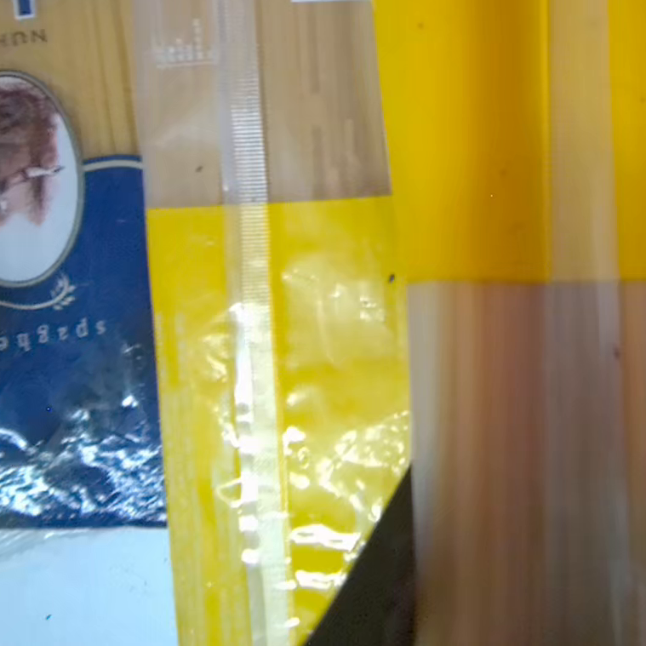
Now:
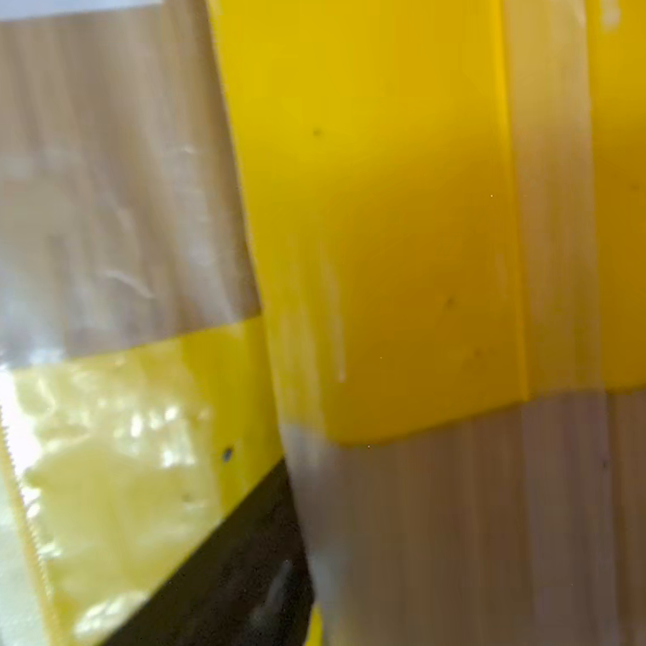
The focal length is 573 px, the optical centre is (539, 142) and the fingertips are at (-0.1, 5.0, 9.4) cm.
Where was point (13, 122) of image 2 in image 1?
[304, 60]
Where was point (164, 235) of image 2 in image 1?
[369, 136]
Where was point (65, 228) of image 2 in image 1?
[322, 124]
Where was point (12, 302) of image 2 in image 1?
[288, 163]
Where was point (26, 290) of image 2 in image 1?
[297, 157]
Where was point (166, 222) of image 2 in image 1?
[371, 129]
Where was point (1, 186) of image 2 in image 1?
[293, 96]
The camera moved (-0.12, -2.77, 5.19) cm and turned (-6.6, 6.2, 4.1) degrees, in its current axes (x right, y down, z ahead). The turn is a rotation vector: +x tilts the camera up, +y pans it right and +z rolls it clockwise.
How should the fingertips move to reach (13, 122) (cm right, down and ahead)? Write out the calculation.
Match in image 1: (304, 60)
Lens distortion: small
Corrected for the turn = (304, 60) rotated by (6.6, -6.2, -4.1) degrees = (213, 6)
Parallax in x = 213 - 13 = 200 px
Pixels from centre = 213 - 539 = -326 px
Depth = (focal length · move right - pixels from centre · move ahead) / parallax = (573 · (-0.12) - (-326) · 5.19) / 200 = (-68.76 - (-1691.94)) / 200 = 1623.18 / 200 = 8.1 cm
Right of the camera = (x - centre x) · depth / focal length = (13 - 539) · 8.1 / 573 = -7.4 cm
Down from the camera = (y - centre y) · depth / focal length = (122 - 142) · 8.1 / 573 = -0.3 cm
From the fingertips = (right, down, depth) - fingertips = (-7.4, -0.3, 8.1) - (-0.1, 5.0, 9.4) = (-7.3, -5.3, -1.3) cm
Would closing now pinch that exact spot? no
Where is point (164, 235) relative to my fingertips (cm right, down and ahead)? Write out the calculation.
Match in image 1: (369, 136)
Lens distortion: small
Corrected for the turn = (369, 136) rotated by (6.6, -6.2, -4.1) degrees = (295, 83)
Parallax in y = 83 - 235 = -152 px
Pixels from centre = 83 - 142 = -59 px
Depth = (focal length · move down - pixels from centre · move ahead) / parallax = (573 · (-2.77) - (-59) · 5.19) / (-152) = (-1587.21 - (-306.21)) / (-152) = -1281 / (-152) = 8.4 cm
Right of the camera = (x - centre x) · depth / focal length = (164 - 539) · 8.4 / 573 = -5.5 cm
Down from the camera = (y - centre y) · depth / focal length = (235 - 142) · 8.4 / 573 = 1.4 cm
From the fingertips = (right, down, depth) - fingertips = (-5.5, 1.4, 8.4) - (-0.1, 5.0, 9.4) = (-5.4, -3.6, -1.0) cm
Would closing now pinch that exact spot? no
